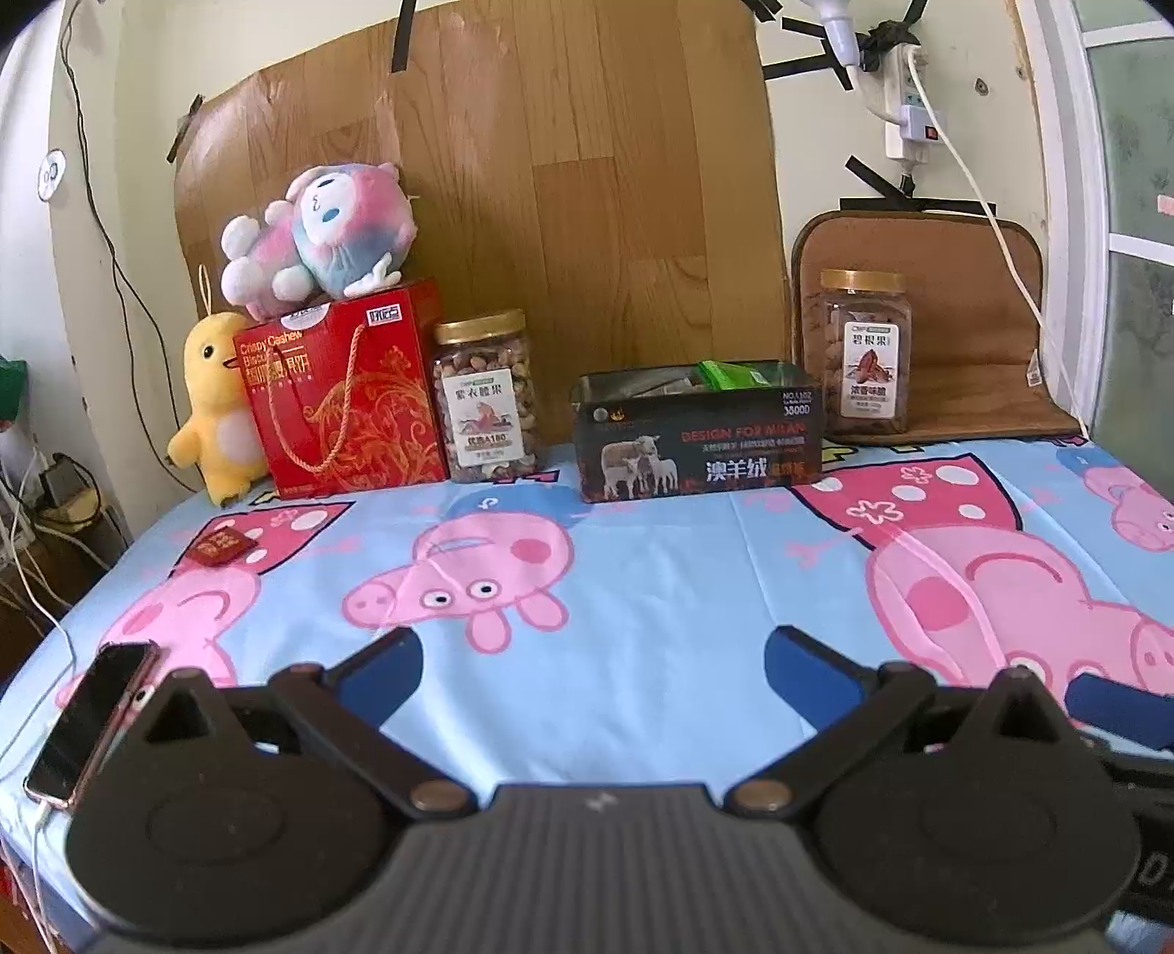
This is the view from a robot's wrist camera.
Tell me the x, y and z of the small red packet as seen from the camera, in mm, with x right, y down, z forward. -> [-355, 40, 419]
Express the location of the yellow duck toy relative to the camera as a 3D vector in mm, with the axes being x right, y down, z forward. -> [-419, -100, 478]
